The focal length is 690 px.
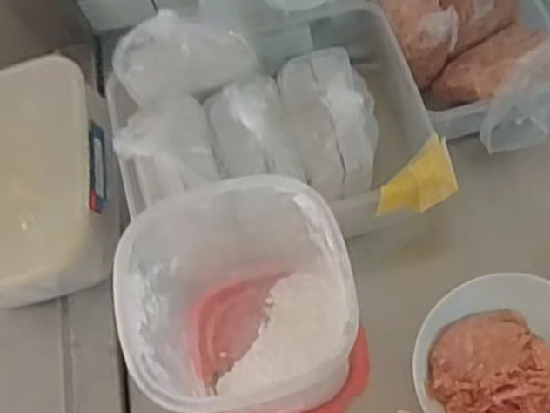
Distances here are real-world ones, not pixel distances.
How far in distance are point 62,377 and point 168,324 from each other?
0.161m

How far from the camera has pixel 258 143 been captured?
23.93 inches

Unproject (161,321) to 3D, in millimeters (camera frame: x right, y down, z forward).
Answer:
(-90, 93, 573)

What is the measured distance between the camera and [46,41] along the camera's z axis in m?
0.827

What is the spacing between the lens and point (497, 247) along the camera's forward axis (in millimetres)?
678

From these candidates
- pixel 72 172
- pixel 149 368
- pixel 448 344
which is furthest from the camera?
pixel 72 172

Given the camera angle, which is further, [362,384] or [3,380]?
[3,380]

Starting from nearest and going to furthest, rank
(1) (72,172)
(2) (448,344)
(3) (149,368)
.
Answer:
(3) (149,368), (2) (448,344), (1) (72,172)

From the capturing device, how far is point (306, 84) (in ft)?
2.085

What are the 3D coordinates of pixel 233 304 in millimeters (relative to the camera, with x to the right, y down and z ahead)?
(-39, 95, 679)

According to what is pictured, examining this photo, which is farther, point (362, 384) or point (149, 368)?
point (362, 384)

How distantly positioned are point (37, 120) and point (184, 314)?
0.743 feet

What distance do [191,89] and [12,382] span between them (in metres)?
0.336

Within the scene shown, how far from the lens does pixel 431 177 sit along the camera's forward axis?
24.02 inches

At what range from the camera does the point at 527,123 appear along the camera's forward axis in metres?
0.659

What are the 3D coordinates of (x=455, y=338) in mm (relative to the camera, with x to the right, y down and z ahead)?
(160, 117, 598)

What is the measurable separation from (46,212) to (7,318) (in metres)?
0.128

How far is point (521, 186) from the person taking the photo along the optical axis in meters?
0.695

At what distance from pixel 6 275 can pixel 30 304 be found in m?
0.040

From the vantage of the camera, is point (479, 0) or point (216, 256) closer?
point (216, 256)

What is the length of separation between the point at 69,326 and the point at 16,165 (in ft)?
0.520

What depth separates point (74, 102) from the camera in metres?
0.693

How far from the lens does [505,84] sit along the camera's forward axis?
2.127 ft
